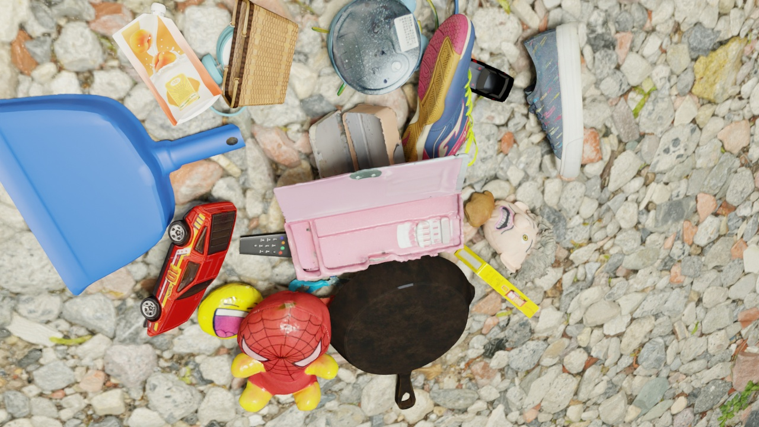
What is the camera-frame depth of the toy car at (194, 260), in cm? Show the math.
Opposite edges: (210, 203), (162, 333)
True size parallel to the image plane ≈ 17.7 cm
Apparent size = √((210 - 162)² + (333 - 203)²) = 139 px
Focal length ≈ 540 px
Depth = focal length · true size / apparent size = 540 · 17.7 / 139 = 68.8 cm
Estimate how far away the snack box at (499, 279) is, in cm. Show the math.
Opposite edges: (458, 249), (534, 314)
True size parallel to the image plane ≈ 16.3 cm
Apparent size = √((534 - 458)² + (314 - 249)²) = 100 px
Depth = focal length · true size / apparent size = 540 · 16.3 / 100 = 88.0 cm
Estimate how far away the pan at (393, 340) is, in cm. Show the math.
Opposite edges: (438, 256), (359, 369)
True size parallel to the image plane ≈ 21.6 cm
Apparent size = √((438 - 359)² + (369 - 256)²) = 138 px
Depth = focal length · true size / apparent size = 540 · 21.6 / 138 = 84.5 cm
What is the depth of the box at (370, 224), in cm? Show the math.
Opposite edges: (286, 236), (462, 200)
True size parallel to the image plane ≈ 22.8 cm
Apparent size = √((462 - 286)² + (236 - 200)²) = 180 px
Depth = focal length · true size / apparent size = 540 · 22.8 / 180 = 68.4 cm
